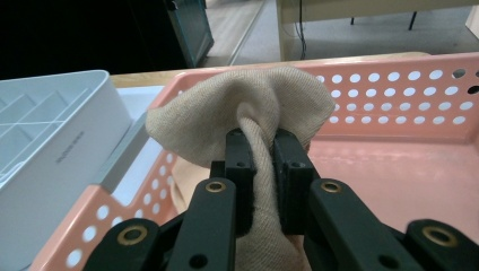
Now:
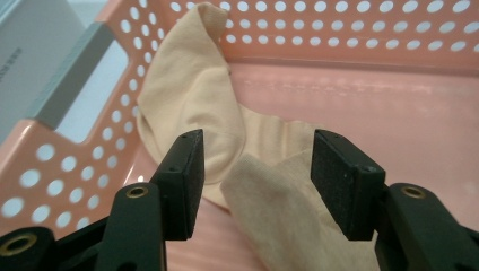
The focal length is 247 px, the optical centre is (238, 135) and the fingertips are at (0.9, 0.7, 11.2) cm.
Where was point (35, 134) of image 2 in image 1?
[98, 197]
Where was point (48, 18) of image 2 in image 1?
[106, 108]
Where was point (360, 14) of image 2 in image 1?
[369, 98]
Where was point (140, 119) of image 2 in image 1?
[173, 186]
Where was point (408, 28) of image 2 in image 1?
[411, 108]
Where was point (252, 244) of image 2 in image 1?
out of view
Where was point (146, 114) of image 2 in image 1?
[178, 183]
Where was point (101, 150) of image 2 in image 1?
[140, 213]
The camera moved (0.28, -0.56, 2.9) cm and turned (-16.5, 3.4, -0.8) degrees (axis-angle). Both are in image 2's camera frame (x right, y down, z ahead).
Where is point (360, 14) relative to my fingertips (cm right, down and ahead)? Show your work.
In image 1: (369, 98)
Lens distortion: small
With the camera's turn undone = (369, 98) rotated by (16.5, -3.4, 0.8) degrees = (362, 24)
Disparity in y = 24 − 14 = 10 px
Pixels from centre = 24 − 135 = -111 px
Depth = (focal length × move down − pixels from centre × move ahead) ÷ disparity = (247 × (-0.56) − (-111) × 2.9) ÷ 10 = (-138.32 − (-321.9)) ÷ 10 = 183.58 ÷ 10 = 18.4 cm
Right of the camera ≈ 9.2 cm
Down from the camera ≈ -9.2 cm
From the fingertips = (right, down, depth) − fingertips = (9.2, -9.2, 18.4) − (0.9, 0.7, 11.2) = (8.3, -9.9, 7.2) cm
Between the fingers? no
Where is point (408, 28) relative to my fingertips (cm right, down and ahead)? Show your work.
In image 1: (411, 108)
Lens distortion: small
With the camera's turn undone = (411, 108) rotated by (16.5, -3.4, 0.8) degrees = (403, 37)
Disparity in y = 37 − 28 = 9 px, too small to triangulate
Estimated depth ≈ 18.1 cm
Right of the camera ≈ 12.6 cm
Down from the camera ≈ -7.9 cm
From the fingertips = (right, down, depth) − fingertips = (12.6, -7.9, 18.1) − (0.9, 0.7, 11.2) = (11.7, -8.6, 6.9) cm
Between the fingers? no
